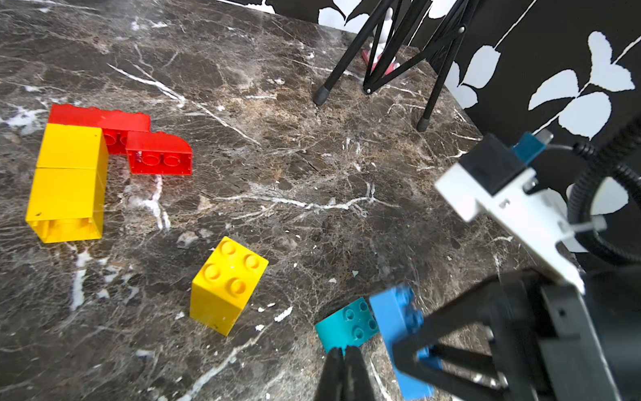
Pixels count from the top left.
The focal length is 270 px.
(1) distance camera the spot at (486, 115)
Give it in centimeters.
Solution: The camera is 65.7 cm from the spot at (486, 115).
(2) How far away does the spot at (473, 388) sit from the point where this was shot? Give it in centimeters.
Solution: Looks like 14.1 cm.
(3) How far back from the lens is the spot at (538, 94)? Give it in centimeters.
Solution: It's about 56.2 cm away.
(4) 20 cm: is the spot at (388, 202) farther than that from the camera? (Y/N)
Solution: Y.
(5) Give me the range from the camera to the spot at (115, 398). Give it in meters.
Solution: The spot at (115, 398) sits about 0.177 m away.
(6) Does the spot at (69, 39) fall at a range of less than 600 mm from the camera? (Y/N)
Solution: Y.
